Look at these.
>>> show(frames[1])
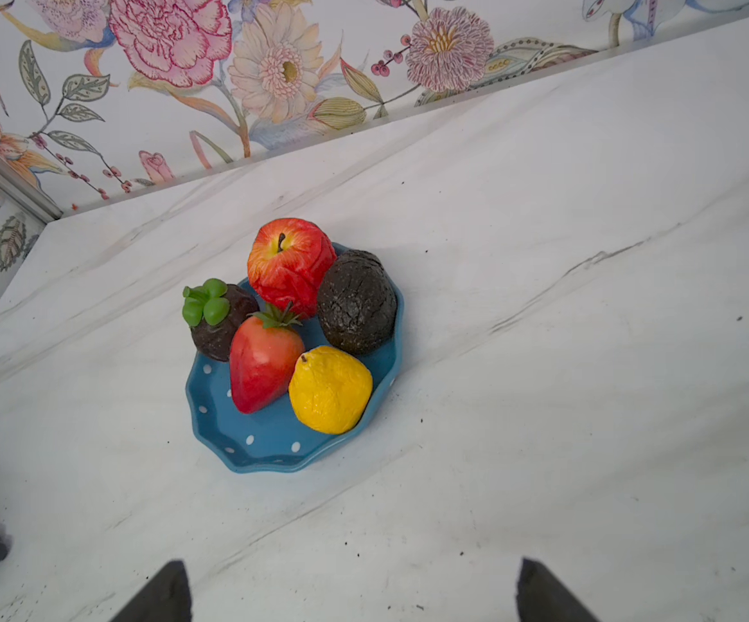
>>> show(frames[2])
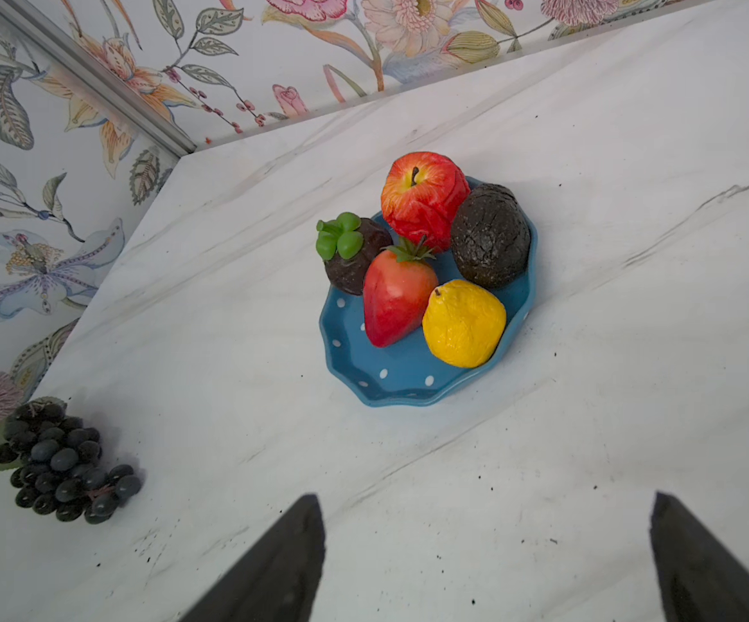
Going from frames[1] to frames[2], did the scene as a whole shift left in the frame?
No.

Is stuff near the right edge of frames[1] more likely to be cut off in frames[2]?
Yes.

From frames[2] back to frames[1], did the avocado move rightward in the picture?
No.

